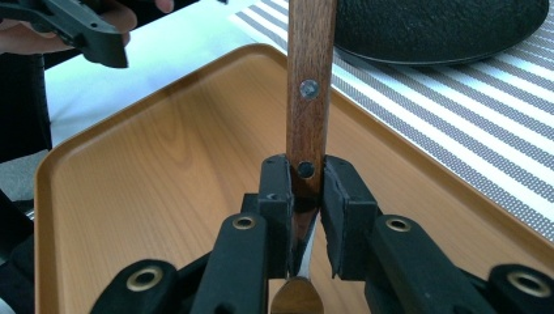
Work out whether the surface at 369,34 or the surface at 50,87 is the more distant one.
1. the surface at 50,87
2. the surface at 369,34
1
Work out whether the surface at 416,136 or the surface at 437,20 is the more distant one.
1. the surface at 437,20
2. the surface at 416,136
1
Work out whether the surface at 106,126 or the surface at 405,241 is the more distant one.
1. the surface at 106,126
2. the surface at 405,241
1
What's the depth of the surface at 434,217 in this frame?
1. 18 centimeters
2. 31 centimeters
1
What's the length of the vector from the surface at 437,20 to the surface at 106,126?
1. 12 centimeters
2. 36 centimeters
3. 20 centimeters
2
